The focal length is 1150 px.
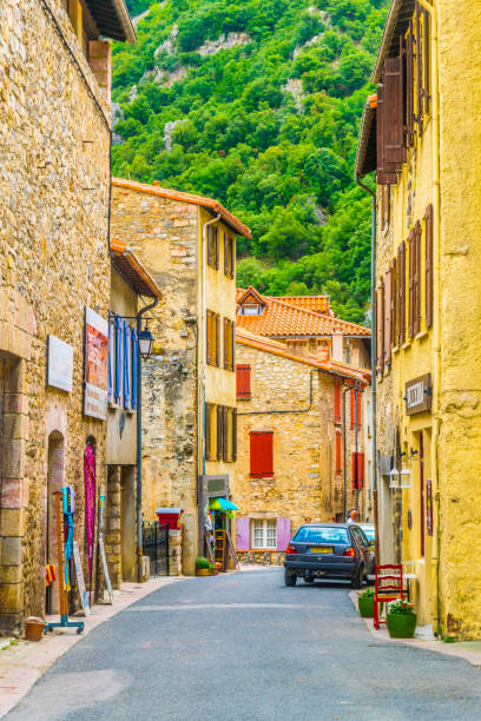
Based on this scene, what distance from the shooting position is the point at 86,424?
17.4 meters

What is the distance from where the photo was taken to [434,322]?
44.1 ft

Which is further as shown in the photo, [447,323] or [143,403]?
[143,403]

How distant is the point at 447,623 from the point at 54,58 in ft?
27.0

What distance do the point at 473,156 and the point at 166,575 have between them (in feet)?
57.9

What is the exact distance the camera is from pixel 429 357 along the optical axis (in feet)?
46.2

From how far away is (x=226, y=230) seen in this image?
3631 cm

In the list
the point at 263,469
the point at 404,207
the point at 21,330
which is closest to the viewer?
the point at 21,330

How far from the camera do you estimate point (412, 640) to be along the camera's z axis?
13.2 metres

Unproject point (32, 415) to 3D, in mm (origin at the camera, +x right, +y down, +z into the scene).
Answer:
(-2359, 621, 13094)

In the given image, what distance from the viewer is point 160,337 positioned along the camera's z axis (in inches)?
1248

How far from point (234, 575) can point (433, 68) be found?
731 inches

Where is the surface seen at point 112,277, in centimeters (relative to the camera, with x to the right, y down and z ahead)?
(-241, -156, 2173)

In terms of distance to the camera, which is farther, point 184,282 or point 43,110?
point 184,282

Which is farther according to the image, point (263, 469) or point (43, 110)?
point (263, 469)

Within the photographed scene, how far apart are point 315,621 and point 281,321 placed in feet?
128

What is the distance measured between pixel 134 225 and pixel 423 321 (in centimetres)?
1829

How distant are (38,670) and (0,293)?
3.63m

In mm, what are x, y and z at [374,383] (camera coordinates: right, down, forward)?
(2538, 436, 21906)

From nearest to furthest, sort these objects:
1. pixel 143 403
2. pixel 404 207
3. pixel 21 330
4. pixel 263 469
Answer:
1. pixel 21 330
2. pixel 404 207
3. pixel 143 403
4. pixel 263 469

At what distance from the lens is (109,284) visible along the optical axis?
1952 cm

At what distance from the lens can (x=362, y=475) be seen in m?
51.8

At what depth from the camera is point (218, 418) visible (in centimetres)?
3459
